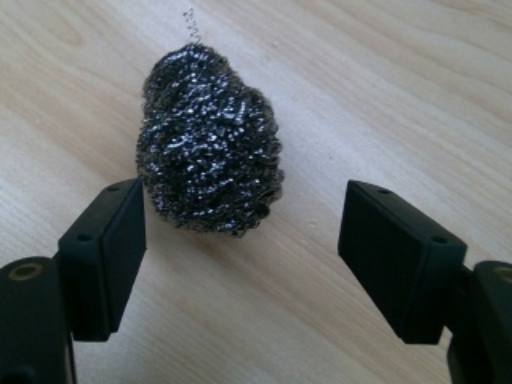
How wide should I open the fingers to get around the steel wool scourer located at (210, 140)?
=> Maybe 1.9 inches.
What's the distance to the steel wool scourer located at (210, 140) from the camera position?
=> 4.2 inches or so.
